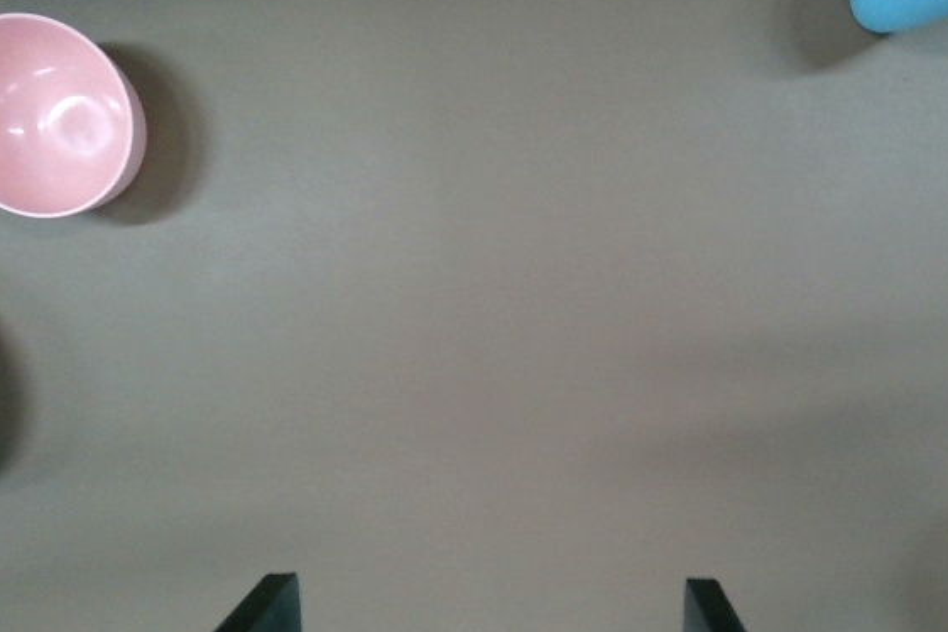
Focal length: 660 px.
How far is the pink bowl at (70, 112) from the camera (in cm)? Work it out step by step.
Physical size ≈ 12.6 cm
Edges: (70, 29), (70, 213)
Size in the image = 213 − 29 = 184 px
Distance from the camera = focal length × physical size / size in the image = 660 × 12.6 / 184 = 45.2 cm
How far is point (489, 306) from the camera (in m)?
0.53
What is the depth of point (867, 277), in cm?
53.0
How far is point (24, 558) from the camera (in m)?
0.56
